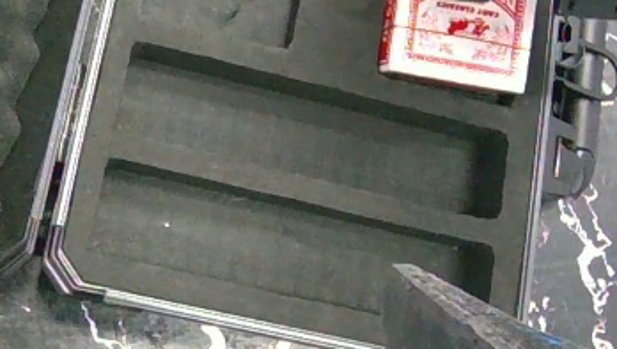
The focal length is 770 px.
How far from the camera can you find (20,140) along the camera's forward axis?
0.967 feet

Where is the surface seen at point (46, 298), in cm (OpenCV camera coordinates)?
(-11.9, 5.7, 33.5)

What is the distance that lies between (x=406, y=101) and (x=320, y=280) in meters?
0.088

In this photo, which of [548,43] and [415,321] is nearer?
[415,321]

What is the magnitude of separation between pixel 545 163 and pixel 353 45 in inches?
4.05

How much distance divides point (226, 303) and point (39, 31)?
0.450ft

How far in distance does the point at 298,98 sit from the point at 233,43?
0.043 metres

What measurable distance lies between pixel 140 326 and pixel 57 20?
143 mm

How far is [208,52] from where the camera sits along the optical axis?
32.6 cm

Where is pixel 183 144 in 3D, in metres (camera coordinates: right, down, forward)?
(-0.056, -0.013, 0.337)

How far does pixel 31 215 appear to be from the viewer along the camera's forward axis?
283mm

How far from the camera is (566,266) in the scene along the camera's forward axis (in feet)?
1.398

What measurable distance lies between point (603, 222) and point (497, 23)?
5.47 inches

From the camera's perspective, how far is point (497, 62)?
0.361 m

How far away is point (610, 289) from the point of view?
0.433 m

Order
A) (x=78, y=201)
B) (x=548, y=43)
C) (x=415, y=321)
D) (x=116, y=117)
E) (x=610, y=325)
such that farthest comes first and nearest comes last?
(x=610, y=325) > (x=548, y=43) > (x=116, y=117) > (x=78, y=201) > (x=415, y=321)

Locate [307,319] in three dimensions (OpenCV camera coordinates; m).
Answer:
(-0.002, 0.060, 0.319)

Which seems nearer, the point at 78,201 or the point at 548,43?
the point at 78,201

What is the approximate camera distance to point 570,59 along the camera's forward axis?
40.9cm

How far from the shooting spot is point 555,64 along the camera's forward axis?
384mm

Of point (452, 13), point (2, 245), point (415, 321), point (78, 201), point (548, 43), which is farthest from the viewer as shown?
point (548, 43)

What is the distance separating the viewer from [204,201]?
334mm
